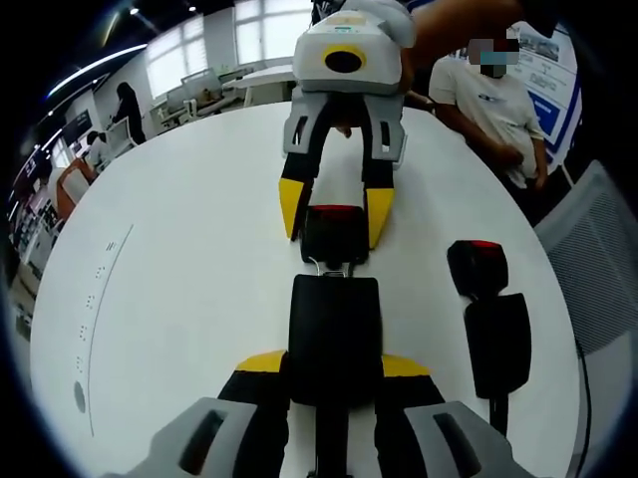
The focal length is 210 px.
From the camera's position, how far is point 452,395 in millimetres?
100

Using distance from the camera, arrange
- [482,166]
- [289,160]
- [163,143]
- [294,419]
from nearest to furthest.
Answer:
[294,419]
[289,160]
[482,166]
[163,143]

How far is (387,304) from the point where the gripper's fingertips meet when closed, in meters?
0.051

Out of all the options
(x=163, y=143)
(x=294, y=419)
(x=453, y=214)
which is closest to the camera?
(x=294, y=419)

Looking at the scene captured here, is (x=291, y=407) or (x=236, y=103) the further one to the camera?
(x=236, y=103)

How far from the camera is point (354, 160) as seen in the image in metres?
0.251

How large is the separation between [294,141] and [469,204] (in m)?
0.210

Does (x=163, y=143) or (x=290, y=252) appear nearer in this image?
(x=290, y=252)

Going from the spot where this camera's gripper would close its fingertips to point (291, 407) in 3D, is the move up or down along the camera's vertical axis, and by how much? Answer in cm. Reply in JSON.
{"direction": "down", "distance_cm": 3.0}

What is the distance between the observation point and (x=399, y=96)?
129 mm

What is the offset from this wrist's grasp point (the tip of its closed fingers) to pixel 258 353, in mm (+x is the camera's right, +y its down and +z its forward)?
(-48, 2, 2)

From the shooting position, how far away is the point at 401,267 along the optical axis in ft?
0.521

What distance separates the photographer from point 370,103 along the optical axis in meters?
0.135

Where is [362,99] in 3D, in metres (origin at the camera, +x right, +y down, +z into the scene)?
(0.027, -0.129, 0.138)

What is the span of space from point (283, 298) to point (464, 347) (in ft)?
0.442

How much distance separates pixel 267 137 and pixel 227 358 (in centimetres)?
31.9

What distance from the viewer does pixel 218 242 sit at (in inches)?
6.61

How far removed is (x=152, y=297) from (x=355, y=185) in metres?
0.228

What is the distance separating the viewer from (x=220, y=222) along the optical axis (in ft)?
0.598

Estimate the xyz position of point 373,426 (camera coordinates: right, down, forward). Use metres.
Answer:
(0.026, 0.100, 0.092)

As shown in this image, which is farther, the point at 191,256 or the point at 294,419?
the point at 191,256

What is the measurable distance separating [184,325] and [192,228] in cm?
10.0

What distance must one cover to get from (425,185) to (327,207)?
0.143m

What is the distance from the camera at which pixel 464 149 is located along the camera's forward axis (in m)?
0.322

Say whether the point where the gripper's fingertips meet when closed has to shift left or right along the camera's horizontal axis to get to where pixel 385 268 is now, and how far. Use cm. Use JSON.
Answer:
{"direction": "right", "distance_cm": 3.9}

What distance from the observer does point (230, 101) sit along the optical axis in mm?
1486

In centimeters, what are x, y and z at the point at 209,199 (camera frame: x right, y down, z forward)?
(-13.2, -6.3, 20.3)
